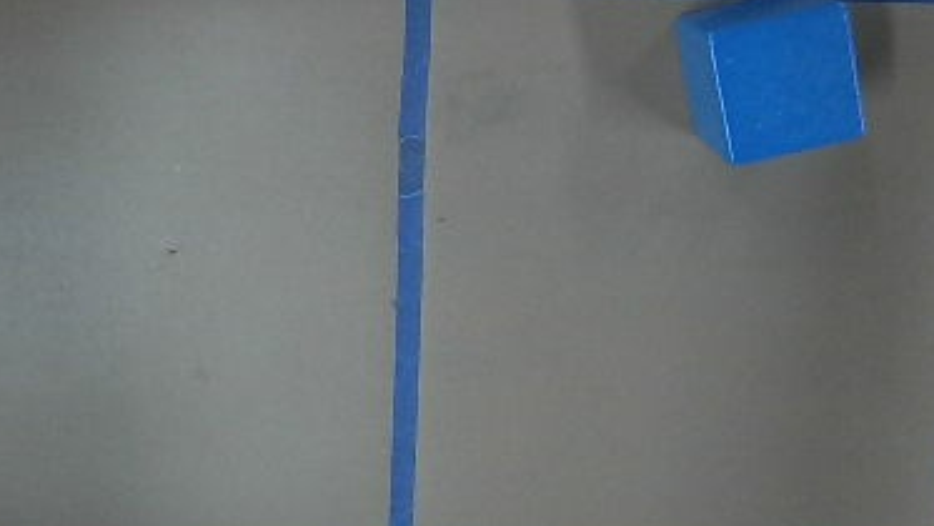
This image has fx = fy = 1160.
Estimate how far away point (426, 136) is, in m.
0.45
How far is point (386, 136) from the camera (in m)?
0.45
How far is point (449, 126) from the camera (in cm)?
44.8
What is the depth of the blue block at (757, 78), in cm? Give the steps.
Real size ~ 6.0 cm
Opposite edges: (688, 94), (854, 58)
Size in the image = sqrt((854 - 688)**2 + (94 - 58)**2) = 170 px
Depth = focal length * real size / size in the image = 1160 * 6.0 / 170 = 40.9 cm
